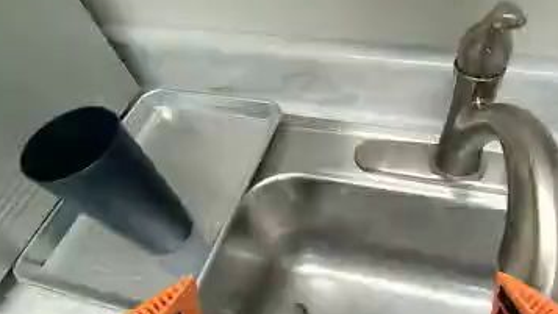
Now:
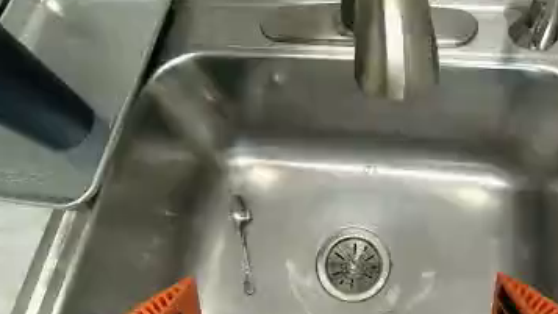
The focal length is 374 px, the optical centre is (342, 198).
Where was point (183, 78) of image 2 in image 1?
[274, 193]
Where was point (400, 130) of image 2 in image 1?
[474, 261]
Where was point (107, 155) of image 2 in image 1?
[203, 269]
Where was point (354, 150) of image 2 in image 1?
[421, 272]
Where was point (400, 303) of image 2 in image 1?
out of view
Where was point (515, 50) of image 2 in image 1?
out of view
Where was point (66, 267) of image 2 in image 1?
out of view
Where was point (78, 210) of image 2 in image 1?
out of view
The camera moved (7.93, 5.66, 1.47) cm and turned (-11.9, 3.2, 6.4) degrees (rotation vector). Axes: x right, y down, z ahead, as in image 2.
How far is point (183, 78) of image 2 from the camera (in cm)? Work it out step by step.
In image 1: (274, 193)
Lens distortion: small
Corrected for the turn = (274, 193) rotated by (11.9, -3.2, -6.4) degrees = (246, 123)
Disparity in x = 246 - 183 = 63 px
Pixels from centre = 246 - 342 = -96 px
Depth = (focal length * move right - pixels from centre * move ahead) / disparity = (374 * 7.93 - (-96) * 1.47) / 63 = (2965.82 - (-141.12)) / 63 = 3106.94 / 63 = 49.3 cm
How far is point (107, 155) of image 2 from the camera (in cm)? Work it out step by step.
In image 1: (203, 269)
Lens distortion: small
Corrected for the turn = (203, 269) rotated by (11.9, -3.2, -6.4) degrees = (187, 207)
Disparity in x = 187 - 107 = 80 px
Pixels from centre = 187 - 342 = -155 px
Depth = (focal length * move right - pixels from centre * move ahead) / disparity = (374 * 7.93 - (-155) * 1.47) / 80 = (2965.82 - (-227.85)) / 80 = 3193.67 / 80 = 39.9 cm
